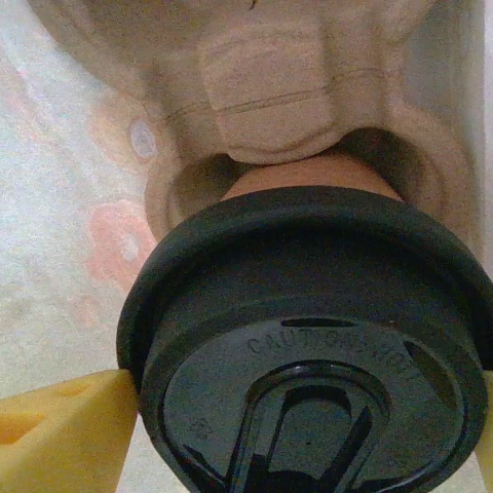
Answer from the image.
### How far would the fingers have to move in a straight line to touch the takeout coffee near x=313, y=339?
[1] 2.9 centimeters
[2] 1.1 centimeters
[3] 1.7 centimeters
1

